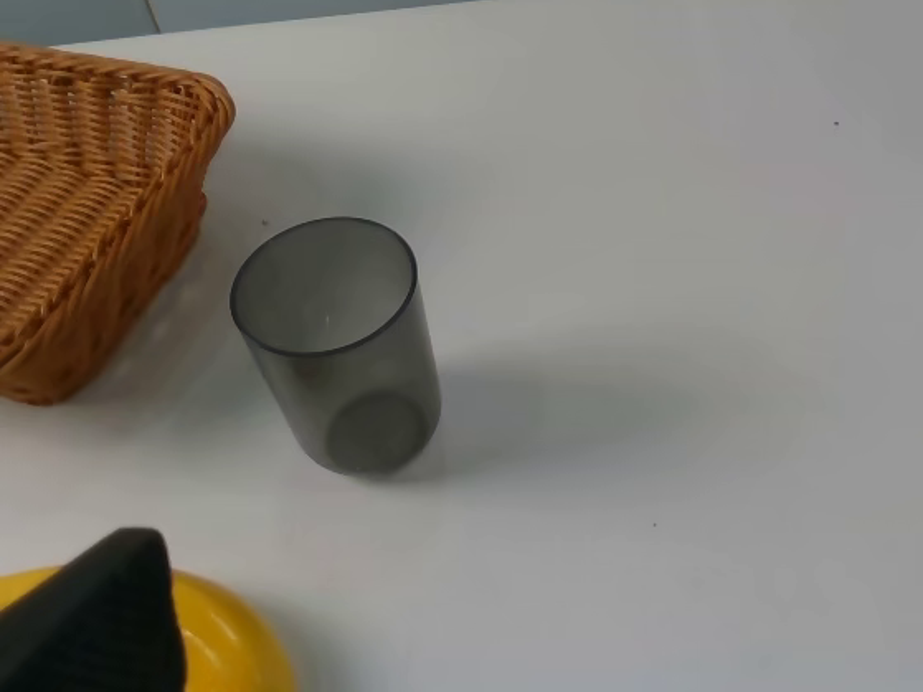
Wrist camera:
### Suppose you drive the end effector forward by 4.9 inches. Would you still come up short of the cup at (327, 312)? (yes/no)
Yes.

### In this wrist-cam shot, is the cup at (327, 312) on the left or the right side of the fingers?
left

